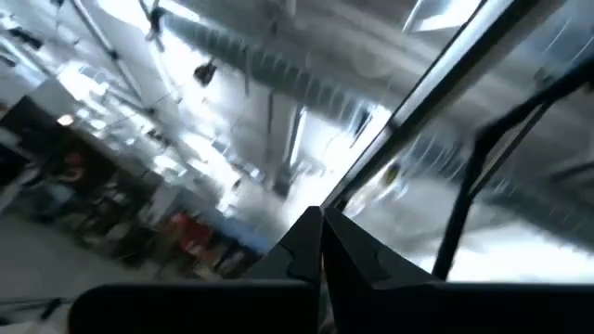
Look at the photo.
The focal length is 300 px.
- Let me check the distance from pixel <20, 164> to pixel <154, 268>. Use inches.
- Close to 92.8 inches.
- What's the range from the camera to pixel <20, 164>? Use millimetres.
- 3619 millimetres or so.
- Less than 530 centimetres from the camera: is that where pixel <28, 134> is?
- yes
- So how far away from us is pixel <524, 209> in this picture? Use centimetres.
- I'd estimate 257.1 centimetres.
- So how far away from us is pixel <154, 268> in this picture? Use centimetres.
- I'd estimate 491.5 centimetres.
